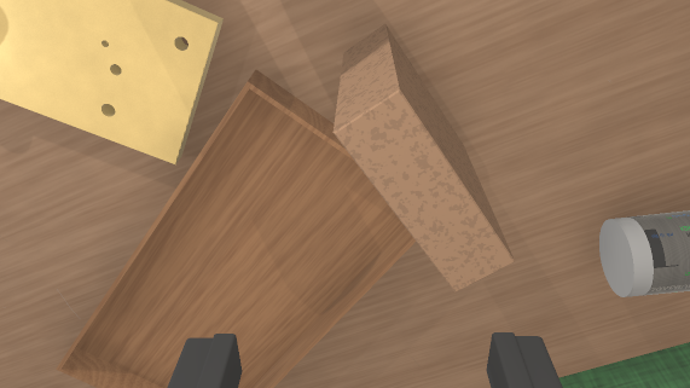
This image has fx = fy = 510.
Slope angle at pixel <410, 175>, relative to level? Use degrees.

0

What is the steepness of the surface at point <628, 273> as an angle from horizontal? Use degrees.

88

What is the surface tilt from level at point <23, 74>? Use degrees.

0

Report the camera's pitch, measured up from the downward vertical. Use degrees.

29

